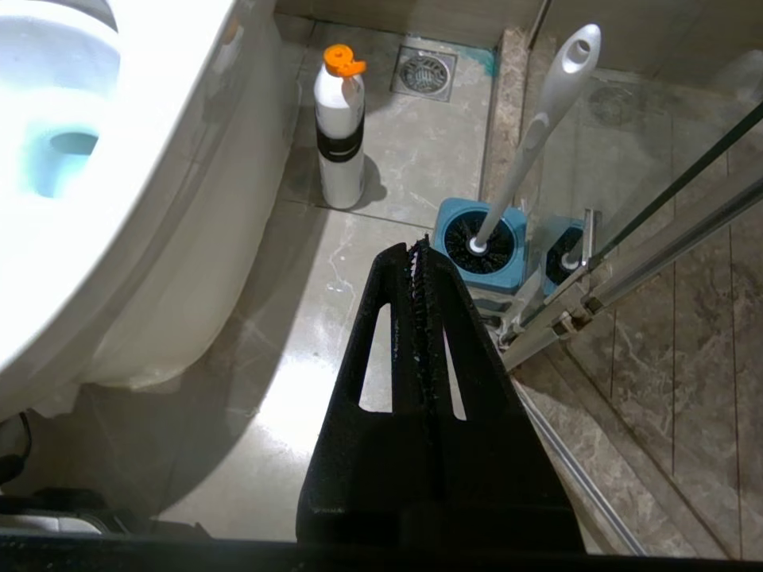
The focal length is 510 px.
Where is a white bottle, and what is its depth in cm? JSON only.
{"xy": [338, 90], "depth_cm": 54.6}
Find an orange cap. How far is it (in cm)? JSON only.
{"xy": [338, 56], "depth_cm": 51.9}
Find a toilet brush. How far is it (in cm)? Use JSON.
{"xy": [487, 231], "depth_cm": 53.4}
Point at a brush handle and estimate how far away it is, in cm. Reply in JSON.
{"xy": [575, 60], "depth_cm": 32.5}
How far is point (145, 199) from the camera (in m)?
0.330
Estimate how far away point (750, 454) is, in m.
0.647
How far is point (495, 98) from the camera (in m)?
0.797
